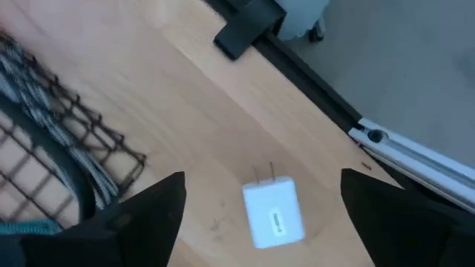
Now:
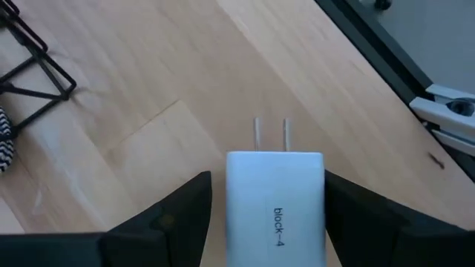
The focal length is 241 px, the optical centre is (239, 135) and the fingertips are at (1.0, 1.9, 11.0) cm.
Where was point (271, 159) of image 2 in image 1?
[267, 190]
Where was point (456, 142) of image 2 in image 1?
[376, 156]
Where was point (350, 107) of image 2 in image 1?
[309, 139]
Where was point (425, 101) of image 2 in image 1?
[357, 131]
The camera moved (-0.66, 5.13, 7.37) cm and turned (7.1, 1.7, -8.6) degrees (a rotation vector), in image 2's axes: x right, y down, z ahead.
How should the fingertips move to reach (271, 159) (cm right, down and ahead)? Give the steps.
In image 1: (267, 190)
Lens distortion: small
With the camera's turn undone = (267, 190) rotated by (-7.1, -1.7, 8.6) degrees = (250, 225)
Disparity in y = 225 - 159 = 66 px
Pixels from centre = 225 - 135 = 90 px
Depth = (focal length * move down - pixels from centre * move ahead) / disparity = (241 * 5.13 - 90 * 7.37) / 66 = (1236.33 - 663.3) / 66 = 573.03 / 66 = 8.7 cm
Right of the camera = (x - centre x) * depth / focal length = (271 - 239) * 8.7 / 241 = 1.2 cm
Down from the camera = (y - centre y) * depth / focal length = (159 - 135) * 8.7 / 241 = 0.9 cm
Offset = (right, down, depth) - fingertips = (1.2, 0.9, 8.7) - (1.0, 1.9, 11.0) = (0.2, -1.0, -2.3) cm
Between the fingers? maybe
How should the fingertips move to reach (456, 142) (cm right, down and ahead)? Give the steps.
In image 1: (376, 156)
Lens distortion: small
With the camera's turn undone = (376, 156) rotated by (-7.1, -1.7, 8.6) degrees = (363, 206)
Disparity in x = 363 - 456 = -93 px
Pixels from centre = 363 - 239 = 124 px
Depth = (focal length * move right - pixels from centre * move ahead) / disparity = (241 * (-0.66) - 124 * 7.37) / (-93) = (-159.06 - 913.88) / (-93) = -1072.94 / (-93) = 11.5 cm
Right of the camera = (x - centre x) * depth / focal length = (456 - 239) * 11.5 / 241 = 10.4 cm
Down from the camera = (y - centre y) * depth / focal length = (142 - 135) * 11.5 / 241 = 0.3 cm
Offset = (right, down, depth) - fingertips = (10.4, 0.3, 11.5) - (1.0, 1.9, 11.0) = (9.4, -1.6, 0.5) cm
Between the fingers? no
